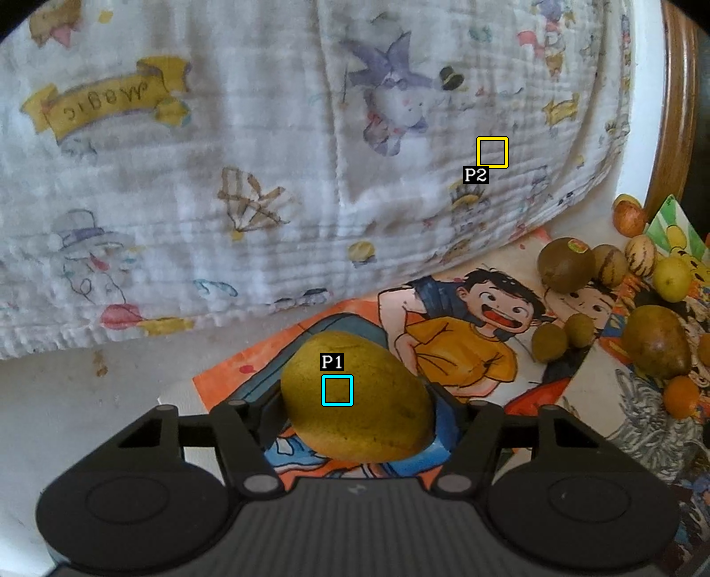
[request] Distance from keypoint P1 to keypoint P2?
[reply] 17.8 centimetres
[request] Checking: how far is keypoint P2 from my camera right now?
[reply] 18.6 centimetres
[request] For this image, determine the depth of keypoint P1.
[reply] 11.5 centimetres
